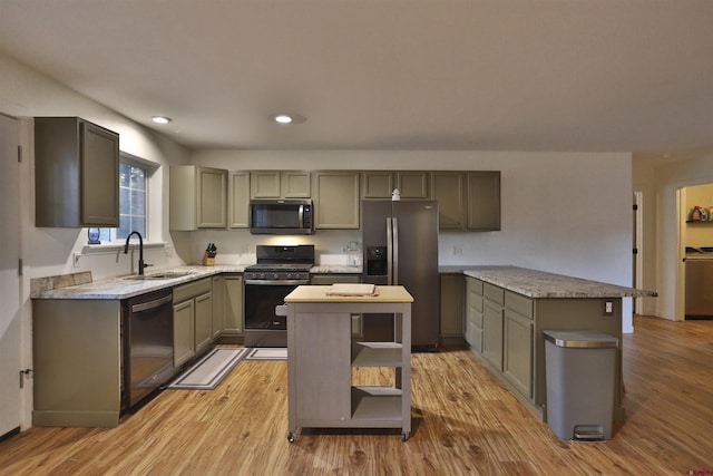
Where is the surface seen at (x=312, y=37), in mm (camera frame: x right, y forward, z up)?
(-249, 2059, 1134)

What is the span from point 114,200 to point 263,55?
1.66m

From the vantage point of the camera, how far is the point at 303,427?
7.75 ft

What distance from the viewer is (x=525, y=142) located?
4359mm

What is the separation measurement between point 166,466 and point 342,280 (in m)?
2.46

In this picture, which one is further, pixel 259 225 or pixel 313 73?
pixel 259 225

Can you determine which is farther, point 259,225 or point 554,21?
point 259,225

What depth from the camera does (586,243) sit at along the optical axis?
4934 mm

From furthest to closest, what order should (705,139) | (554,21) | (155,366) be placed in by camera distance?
(705,139) → (155,366) → (554,21)

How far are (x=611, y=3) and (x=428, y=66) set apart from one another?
1.00 metres

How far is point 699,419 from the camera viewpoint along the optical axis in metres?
2.57

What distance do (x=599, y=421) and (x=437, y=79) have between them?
2506 mm

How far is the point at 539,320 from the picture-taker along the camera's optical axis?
2566 mm

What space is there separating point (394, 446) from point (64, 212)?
8.79 ft

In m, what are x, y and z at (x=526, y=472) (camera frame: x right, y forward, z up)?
(0.94, 2.01, -1.29)

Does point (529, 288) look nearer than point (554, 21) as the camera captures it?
No

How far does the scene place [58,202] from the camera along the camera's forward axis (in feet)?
8.16

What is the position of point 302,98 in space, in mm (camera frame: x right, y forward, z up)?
(-445, 2998, 1147)

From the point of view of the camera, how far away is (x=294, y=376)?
2.28m

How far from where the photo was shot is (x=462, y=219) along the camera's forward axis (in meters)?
4.57

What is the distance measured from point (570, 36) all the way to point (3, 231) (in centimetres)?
357

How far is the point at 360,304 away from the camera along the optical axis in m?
2.25

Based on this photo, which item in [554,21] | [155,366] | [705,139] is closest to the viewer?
[554,21]
